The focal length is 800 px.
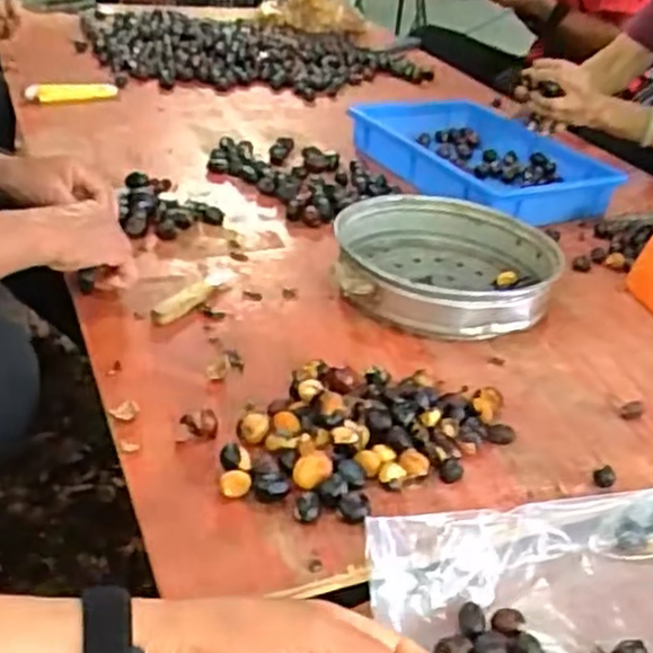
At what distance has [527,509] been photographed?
0.590m

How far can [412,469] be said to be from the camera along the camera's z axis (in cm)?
60.9

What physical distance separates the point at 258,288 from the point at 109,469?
40.1 cm

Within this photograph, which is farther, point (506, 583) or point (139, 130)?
point (139, 130)

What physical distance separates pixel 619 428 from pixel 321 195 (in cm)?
52.9

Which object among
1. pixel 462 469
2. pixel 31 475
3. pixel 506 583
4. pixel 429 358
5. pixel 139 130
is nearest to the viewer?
pixel 506 583

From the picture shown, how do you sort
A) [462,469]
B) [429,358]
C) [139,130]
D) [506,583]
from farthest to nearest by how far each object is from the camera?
[139,130] → [429,358] → [462,469] → [506,583]

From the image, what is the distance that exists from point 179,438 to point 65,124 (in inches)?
30.98

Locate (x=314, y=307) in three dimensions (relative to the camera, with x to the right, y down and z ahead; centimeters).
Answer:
(-1.2, -1.9, 84.1)

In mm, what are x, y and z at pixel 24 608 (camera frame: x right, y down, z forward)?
(-132, 123, 353)

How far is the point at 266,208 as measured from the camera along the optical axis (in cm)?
105.9

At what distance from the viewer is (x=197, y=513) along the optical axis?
559mm

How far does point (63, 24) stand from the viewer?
1838mm

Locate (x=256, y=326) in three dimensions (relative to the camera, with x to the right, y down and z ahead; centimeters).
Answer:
(-6.9, 0.1, 80.4)

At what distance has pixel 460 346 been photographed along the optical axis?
2.575 ft

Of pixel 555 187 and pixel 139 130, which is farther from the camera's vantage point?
pixel 139 130

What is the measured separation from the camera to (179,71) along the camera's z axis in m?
1.594

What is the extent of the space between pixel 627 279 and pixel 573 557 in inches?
17.57

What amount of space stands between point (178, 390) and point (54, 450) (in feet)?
1.691

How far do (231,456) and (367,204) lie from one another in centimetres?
42.2

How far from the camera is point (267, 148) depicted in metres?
1.274

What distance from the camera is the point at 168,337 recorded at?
768mm

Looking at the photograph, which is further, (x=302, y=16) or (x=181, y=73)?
(x=302, y=16)
